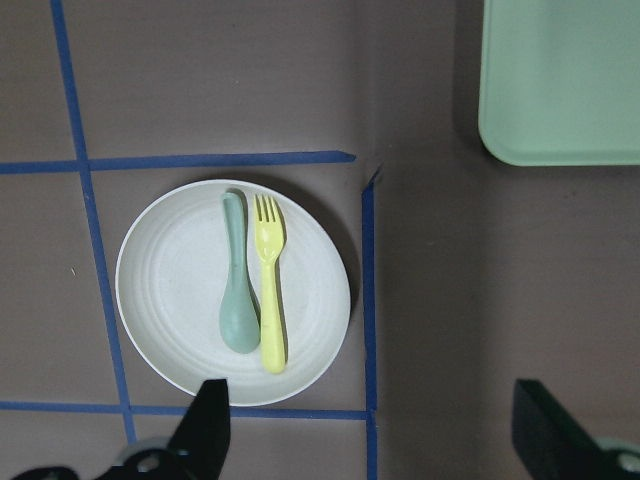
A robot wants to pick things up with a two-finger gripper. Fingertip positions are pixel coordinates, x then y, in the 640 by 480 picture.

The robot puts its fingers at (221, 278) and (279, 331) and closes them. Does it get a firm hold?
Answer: No

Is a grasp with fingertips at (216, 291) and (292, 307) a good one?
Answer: Yes

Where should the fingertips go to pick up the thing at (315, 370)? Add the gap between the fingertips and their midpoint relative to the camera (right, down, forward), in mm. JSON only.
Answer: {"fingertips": [[214, 287], [292, 296]], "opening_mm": 70, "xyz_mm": [-67, 47, 415]}

